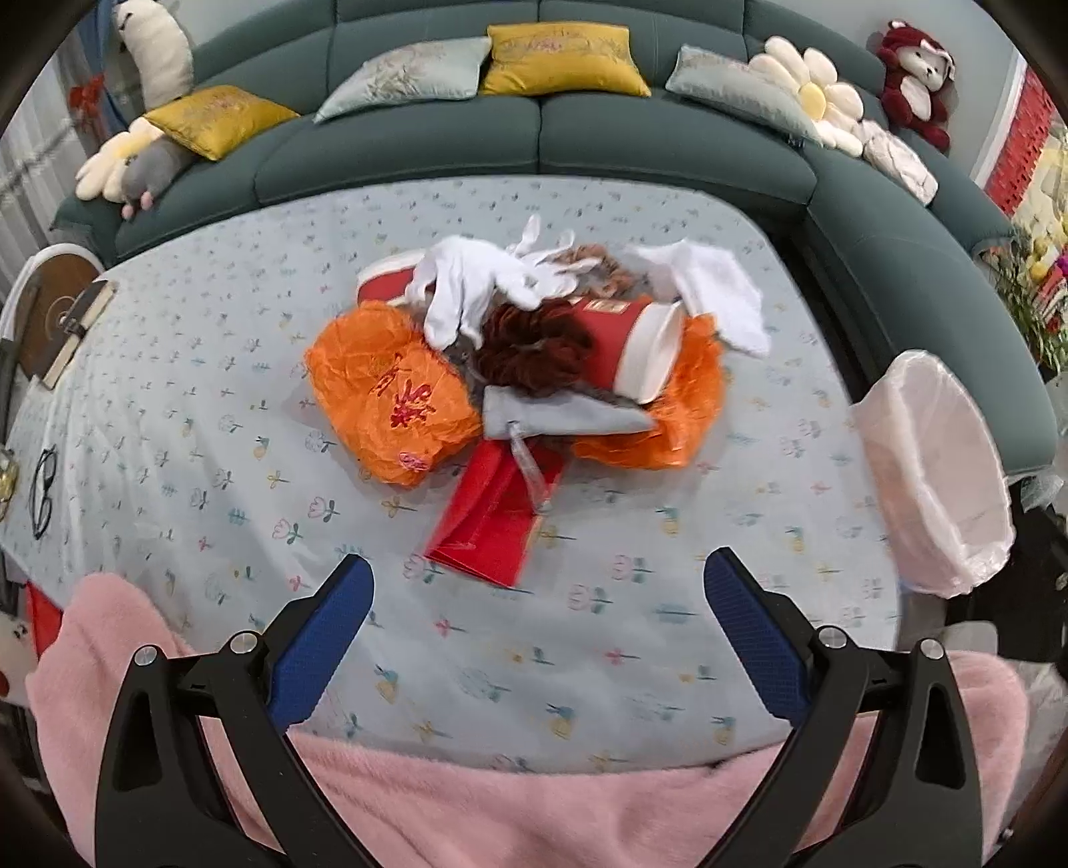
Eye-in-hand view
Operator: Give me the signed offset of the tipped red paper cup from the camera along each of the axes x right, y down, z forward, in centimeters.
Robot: 6.1, -5.3, 24.3
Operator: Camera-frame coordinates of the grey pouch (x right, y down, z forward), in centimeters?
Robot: 1.9, -1.1, 23.9
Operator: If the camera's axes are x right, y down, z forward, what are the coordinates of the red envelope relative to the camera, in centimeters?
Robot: -2.6, 4.9, 23.8
